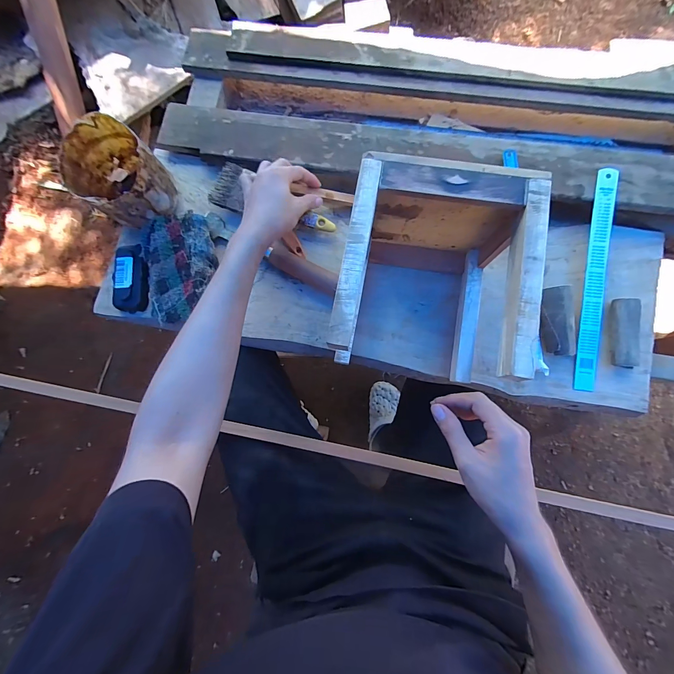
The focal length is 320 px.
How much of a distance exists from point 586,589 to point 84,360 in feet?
6.096

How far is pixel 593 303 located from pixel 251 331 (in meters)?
0.509

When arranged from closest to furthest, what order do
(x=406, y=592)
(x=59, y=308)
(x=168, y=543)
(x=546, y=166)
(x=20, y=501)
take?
(x=168, y=543)
(x=406, y=592)
(x=546, y=166)
(x=20, y=501)
(x=59, y=308)

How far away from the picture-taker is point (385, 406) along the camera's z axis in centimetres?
104.4

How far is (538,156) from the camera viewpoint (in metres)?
0.489

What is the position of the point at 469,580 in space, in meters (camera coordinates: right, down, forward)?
(0.156, 0.288, 0.380)

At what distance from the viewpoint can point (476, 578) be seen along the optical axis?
0.382 metres

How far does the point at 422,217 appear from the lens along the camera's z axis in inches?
16.48

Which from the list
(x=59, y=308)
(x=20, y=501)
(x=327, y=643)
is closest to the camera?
(x=327, y=643)

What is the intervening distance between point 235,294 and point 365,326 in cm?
20.3

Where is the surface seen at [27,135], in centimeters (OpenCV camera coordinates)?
(-125.0, -81.2, 129.5)

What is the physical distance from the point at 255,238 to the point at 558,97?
537 millimetres

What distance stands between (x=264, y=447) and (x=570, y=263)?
1.765ft

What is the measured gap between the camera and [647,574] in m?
0.977

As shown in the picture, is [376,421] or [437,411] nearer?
[437,411]

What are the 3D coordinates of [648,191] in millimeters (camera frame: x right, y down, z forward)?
(452, -210, 465)

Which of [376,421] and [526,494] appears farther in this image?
[376,421]

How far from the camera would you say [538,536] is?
0.982ft

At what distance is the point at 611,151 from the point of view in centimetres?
49.3

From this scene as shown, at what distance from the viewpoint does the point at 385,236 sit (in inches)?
19.07

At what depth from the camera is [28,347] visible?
121.1 centimetres

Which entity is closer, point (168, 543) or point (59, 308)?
point (168, 543)

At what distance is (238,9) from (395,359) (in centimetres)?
158.3
